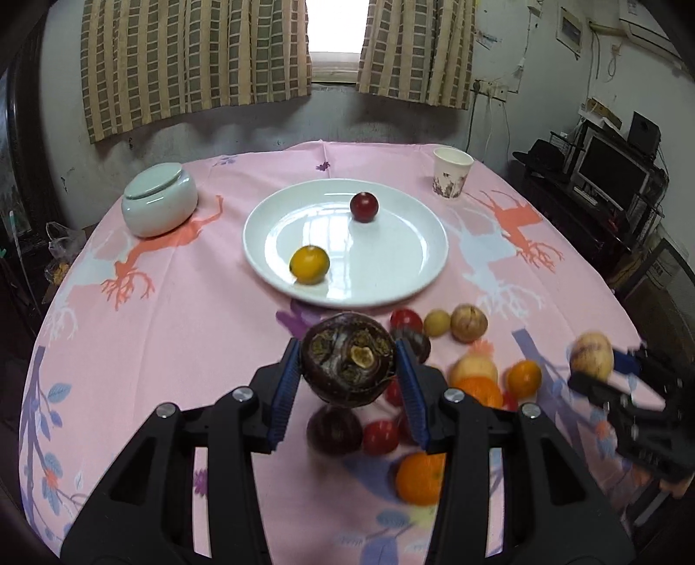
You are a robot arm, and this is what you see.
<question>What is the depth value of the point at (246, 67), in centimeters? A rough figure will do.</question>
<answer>57 cm, roughly.</answer>
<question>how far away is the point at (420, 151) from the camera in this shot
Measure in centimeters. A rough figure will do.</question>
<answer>About 59 cm.</answer>
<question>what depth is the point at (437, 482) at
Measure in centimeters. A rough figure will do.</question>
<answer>13 cm.</answer>
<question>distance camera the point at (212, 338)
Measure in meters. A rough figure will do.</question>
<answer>I'd estimate 0.23 m.</answer>
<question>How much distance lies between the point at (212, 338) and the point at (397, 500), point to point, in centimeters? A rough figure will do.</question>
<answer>That's roughly 22 cm.</answer>
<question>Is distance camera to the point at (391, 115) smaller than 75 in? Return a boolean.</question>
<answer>True</answer>
